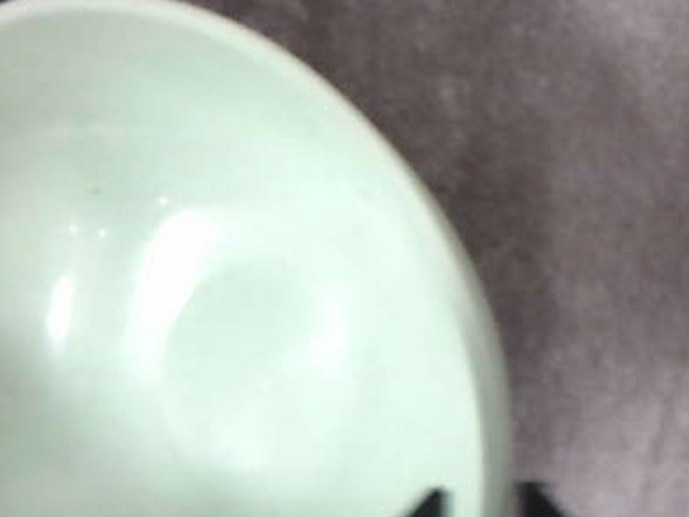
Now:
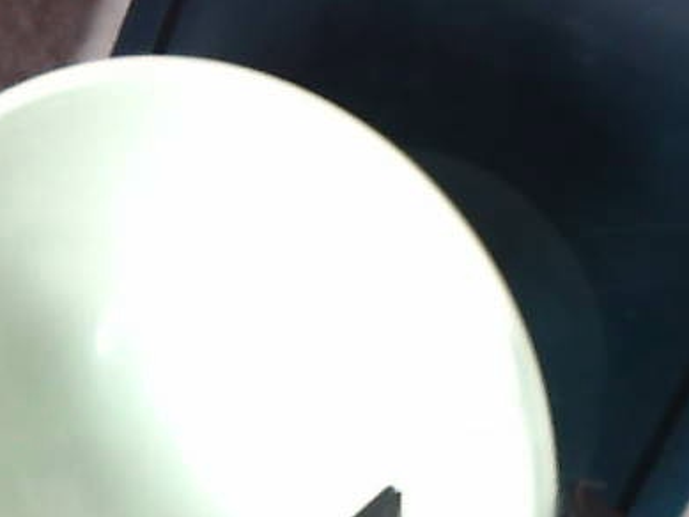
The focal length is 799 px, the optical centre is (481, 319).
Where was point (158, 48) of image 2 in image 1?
out of view
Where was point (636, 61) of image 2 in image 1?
out of view
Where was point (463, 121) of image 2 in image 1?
out of view
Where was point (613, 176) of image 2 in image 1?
out of view
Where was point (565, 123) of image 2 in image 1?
out of view
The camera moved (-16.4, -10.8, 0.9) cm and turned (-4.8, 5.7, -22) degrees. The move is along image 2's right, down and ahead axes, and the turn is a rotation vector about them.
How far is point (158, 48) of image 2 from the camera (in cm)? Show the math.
In image 1: out of view, so can't triangulate
Depth by eye ≈ 18.7 cm
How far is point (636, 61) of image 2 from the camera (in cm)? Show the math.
In image 1: out of view, so can't triangulate
Depth by eye ≈ 16.5 cm
